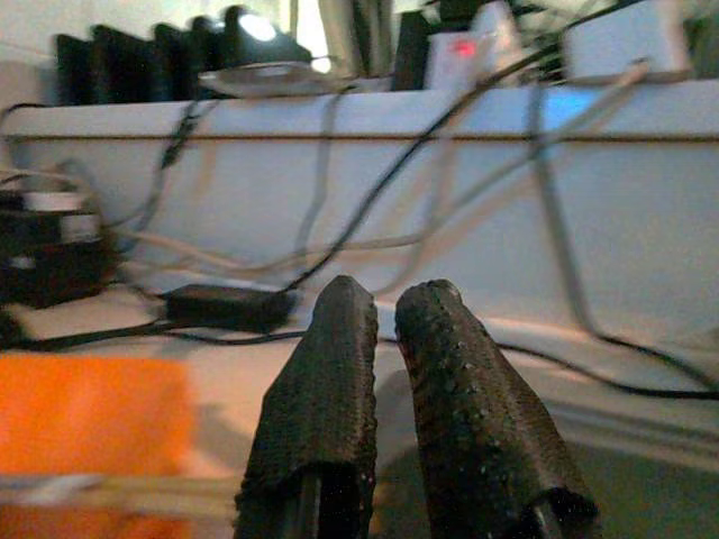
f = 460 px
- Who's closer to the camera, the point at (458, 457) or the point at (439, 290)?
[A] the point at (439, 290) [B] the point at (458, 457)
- [B] the point at (458, 457)
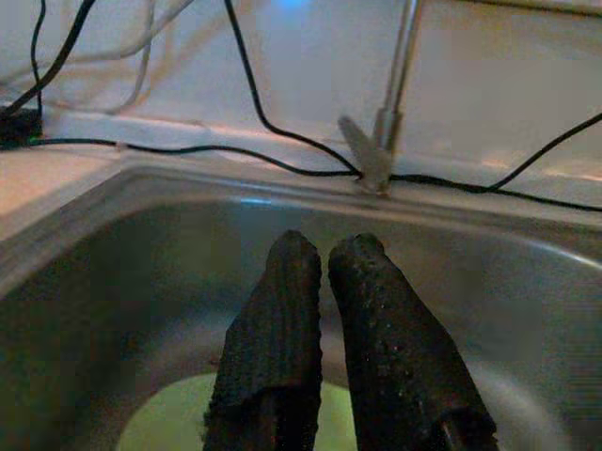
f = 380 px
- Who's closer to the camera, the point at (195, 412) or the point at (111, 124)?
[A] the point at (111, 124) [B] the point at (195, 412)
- [B] the point at (195, 412)
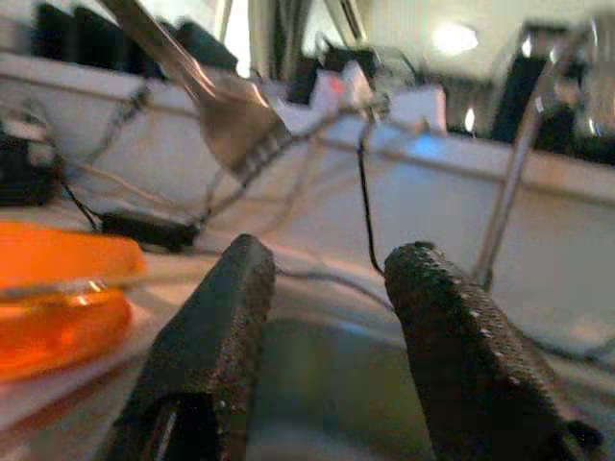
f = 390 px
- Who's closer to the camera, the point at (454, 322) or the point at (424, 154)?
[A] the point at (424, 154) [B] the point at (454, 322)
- [B] the point at (454, 322)
